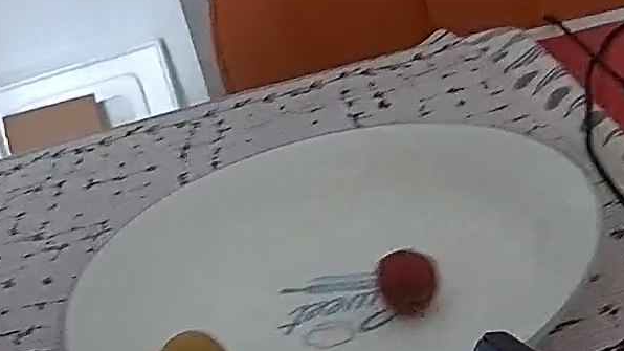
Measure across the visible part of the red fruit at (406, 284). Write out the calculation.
Physical size ~ 2.5 cm
Edges: (406, 249), (406, 316)
Size in the image = 316 - 249 = 67 px
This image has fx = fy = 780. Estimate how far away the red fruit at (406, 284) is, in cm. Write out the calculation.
Depth = focal length * physical size / size in the image = 780 * 2.5 / 67 = 29.1 cm
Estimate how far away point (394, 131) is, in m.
0.36
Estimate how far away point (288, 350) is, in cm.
28.9
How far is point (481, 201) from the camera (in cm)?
31.7
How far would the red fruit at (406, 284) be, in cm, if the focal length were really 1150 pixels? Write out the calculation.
Depth = focal length * physical size / size in the image = 1150 * 2.5 / 67 = 42.9 cm
